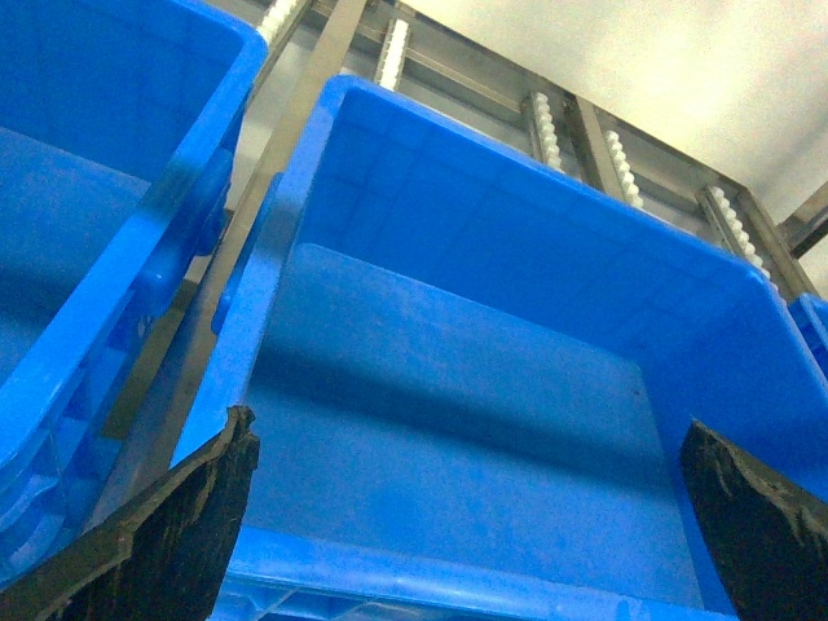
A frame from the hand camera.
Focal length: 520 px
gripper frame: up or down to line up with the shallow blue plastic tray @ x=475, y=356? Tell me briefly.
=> Move the gripper down.
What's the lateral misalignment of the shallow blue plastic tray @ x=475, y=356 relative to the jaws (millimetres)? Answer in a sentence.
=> The lateral offset of the shallow blue plastic tray @ x=475, y=356 from the gripper fingertips is 36 mm right.
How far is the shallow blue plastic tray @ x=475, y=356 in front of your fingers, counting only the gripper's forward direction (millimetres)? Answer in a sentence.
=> Counting only the direction the gripper points, the shallow blue plastic tray @ x=475, y=356 is ahead of the jaw tips by 329 mm.
